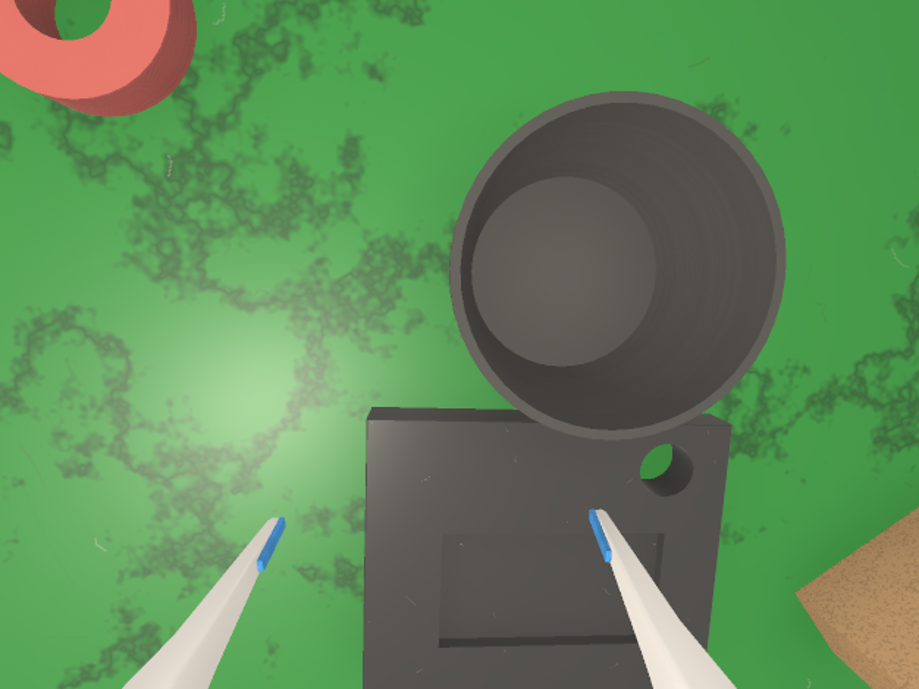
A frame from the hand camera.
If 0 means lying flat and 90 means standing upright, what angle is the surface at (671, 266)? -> about 76 deg
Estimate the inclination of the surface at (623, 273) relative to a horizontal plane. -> about 0 deg
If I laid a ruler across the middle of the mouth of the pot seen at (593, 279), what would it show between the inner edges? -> about 3.8 inches
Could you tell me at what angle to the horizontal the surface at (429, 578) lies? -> about 0 deg
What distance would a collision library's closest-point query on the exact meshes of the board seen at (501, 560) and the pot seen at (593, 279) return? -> about 0.5 inches
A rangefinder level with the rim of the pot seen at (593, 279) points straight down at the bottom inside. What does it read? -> about 2.4 inches
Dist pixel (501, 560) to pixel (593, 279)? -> about 5.0 inches
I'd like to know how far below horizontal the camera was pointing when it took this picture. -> about 81 deg
